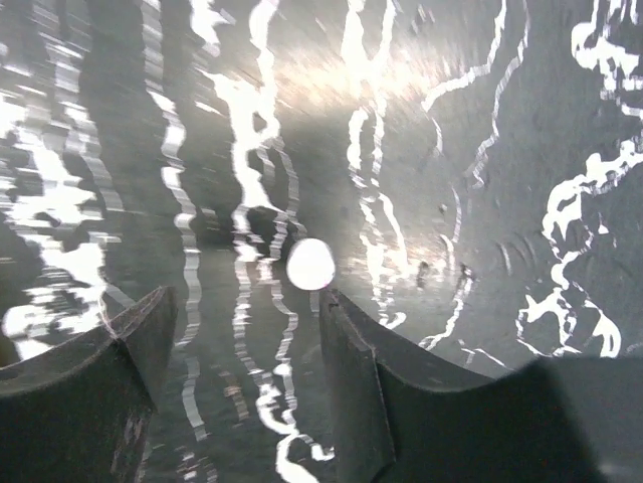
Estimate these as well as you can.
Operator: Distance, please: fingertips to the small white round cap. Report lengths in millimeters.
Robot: 62mm.
